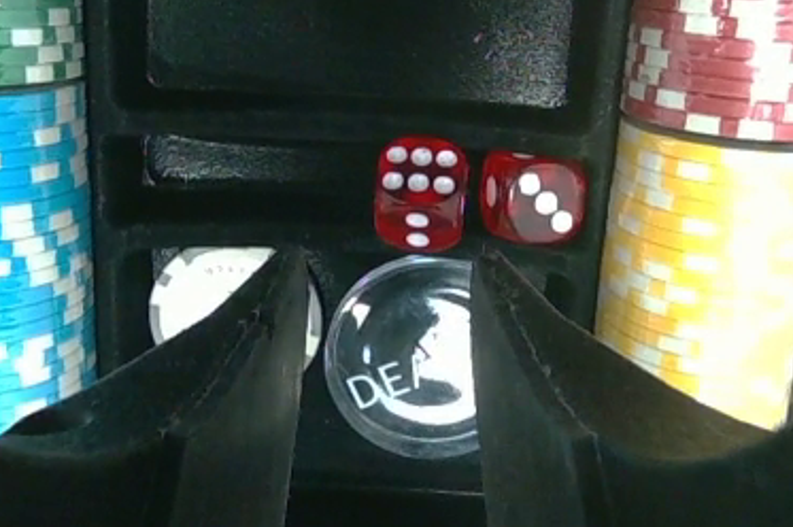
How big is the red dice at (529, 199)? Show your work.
True span ≈ 2.0 cm
Opposite edges: (482, 193), (583, 207)
Span in pixels = √((583 - 482)² + (207 - 193)²) = 102 px
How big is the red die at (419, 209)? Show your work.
True span ≈ 2.3 cm
Opposite edges: (416, 249), (427, 137)
Span in pixels = √((427 - 416)² + (249 - 137)²) = 113 px
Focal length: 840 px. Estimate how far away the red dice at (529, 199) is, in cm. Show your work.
Distance from the camera = focal length × true span / span in pixels = 840 × 2.0 / 102 = 16.5 cm
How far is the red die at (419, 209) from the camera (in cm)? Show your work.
Distance from the camera = focal length × true span / span in pixels = 840 × 2.3 / 113 = 17.1 cm
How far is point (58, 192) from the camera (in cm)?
15.8
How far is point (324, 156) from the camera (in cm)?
18.3
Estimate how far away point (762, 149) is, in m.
0.14
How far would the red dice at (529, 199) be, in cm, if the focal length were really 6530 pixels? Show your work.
Distance from the camera = focal length × true span / span in pixels = 6530 × 2.0 / 102 = 128.0 cm
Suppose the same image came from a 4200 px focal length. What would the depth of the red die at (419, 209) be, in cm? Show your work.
Distance from the camera = focal length × true span / span in pixels = 4200 × 2.3 / 113 = 85.5 cm
